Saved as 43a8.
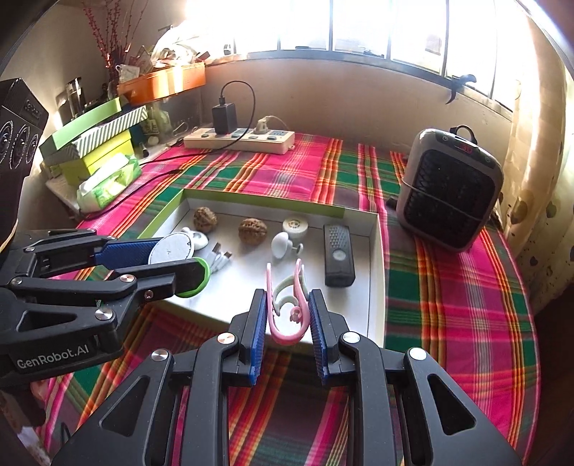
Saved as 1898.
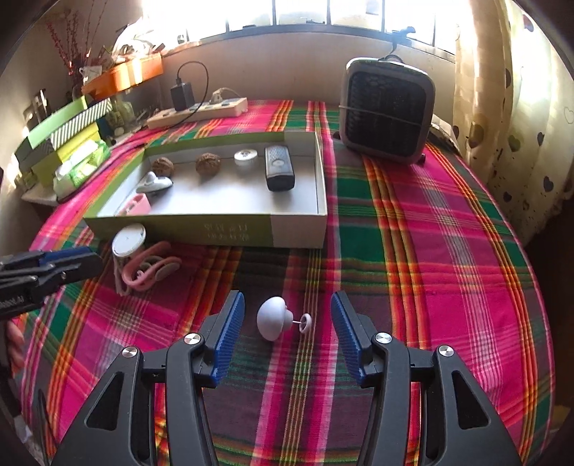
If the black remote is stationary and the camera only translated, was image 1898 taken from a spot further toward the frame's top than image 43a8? No
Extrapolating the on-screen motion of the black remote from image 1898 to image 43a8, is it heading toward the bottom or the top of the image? The bottom
